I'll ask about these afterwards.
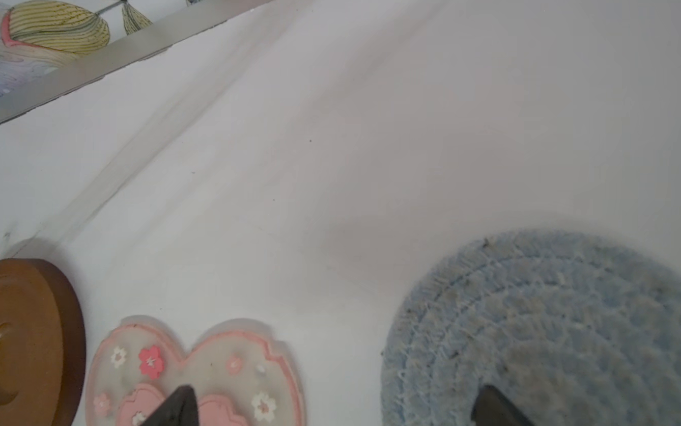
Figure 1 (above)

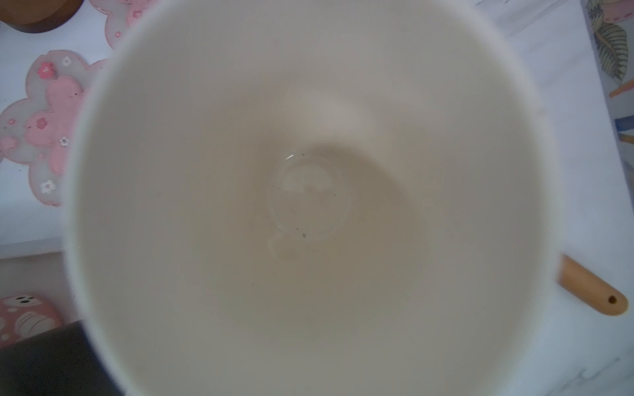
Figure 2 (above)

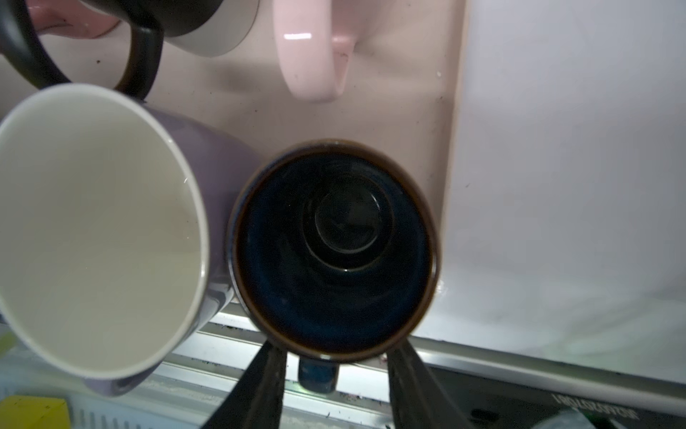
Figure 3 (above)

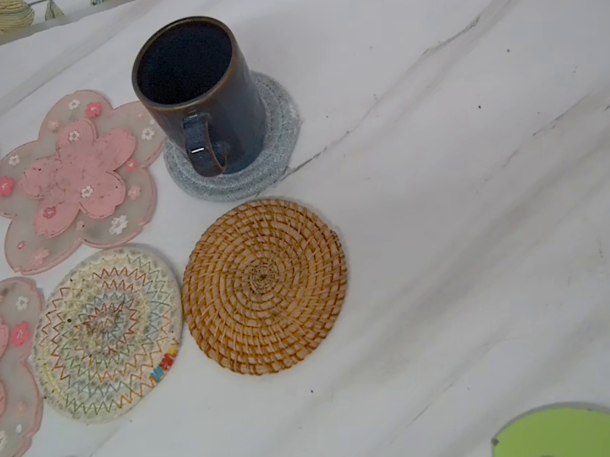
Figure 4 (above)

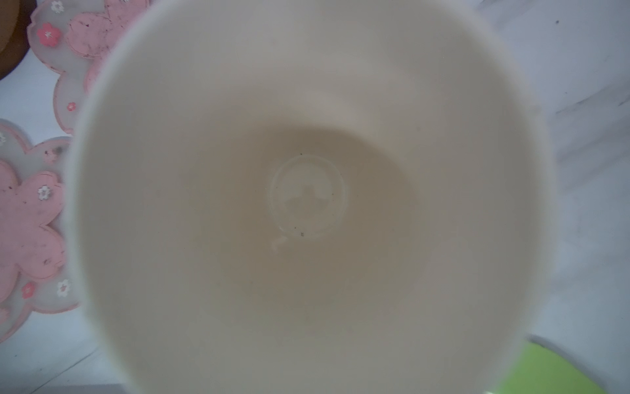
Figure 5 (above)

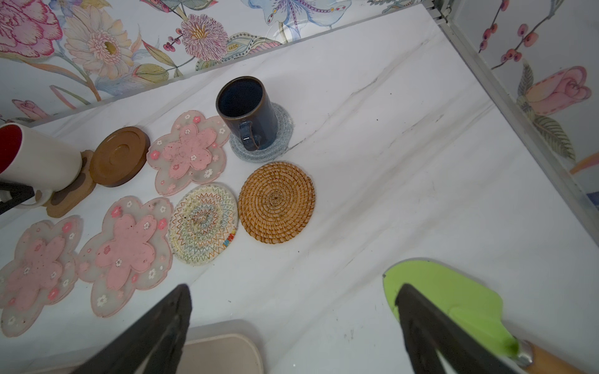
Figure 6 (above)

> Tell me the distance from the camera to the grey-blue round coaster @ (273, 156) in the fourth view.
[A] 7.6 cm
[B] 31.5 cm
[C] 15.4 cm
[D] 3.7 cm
B
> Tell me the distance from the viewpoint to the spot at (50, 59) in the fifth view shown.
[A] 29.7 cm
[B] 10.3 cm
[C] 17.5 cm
C
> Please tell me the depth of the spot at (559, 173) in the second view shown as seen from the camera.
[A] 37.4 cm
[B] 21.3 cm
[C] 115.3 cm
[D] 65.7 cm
B
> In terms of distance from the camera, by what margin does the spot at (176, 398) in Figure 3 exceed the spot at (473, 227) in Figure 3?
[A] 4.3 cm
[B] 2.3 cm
A
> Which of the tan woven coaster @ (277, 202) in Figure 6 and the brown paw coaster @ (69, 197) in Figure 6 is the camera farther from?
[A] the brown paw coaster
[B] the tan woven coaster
A
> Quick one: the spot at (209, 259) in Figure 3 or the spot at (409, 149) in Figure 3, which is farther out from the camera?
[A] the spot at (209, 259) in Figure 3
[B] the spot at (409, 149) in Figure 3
B
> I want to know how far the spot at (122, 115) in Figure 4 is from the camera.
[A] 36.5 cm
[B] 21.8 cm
A
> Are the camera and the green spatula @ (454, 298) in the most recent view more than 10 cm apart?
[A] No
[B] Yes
B
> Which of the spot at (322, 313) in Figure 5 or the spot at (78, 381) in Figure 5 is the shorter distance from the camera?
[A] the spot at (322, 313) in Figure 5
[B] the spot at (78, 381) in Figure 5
A
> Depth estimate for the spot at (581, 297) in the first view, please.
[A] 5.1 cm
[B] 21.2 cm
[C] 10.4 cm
C
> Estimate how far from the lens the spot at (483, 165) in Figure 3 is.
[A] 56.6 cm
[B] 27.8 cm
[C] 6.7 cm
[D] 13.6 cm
D
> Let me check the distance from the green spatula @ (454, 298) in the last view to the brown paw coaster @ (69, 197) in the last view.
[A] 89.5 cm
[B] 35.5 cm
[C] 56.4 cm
C
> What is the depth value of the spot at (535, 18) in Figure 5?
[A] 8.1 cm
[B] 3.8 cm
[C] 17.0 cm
C
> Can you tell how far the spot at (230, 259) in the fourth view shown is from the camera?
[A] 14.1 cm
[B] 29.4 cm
B
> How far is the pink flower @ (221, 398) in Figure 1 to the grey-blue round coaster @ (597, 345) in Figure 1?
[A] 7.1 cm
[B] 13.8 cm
B
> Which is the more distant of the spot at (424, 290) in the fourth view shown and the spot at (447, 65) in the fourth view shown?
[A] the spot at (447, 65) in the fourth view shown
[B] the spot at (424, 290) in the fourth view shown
A
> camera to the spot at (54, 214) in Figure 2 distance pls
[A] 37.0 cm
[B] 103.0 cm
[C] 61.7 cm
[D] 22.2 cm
D
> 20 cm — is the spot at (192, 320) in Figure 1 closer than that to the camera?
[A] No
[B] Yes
B
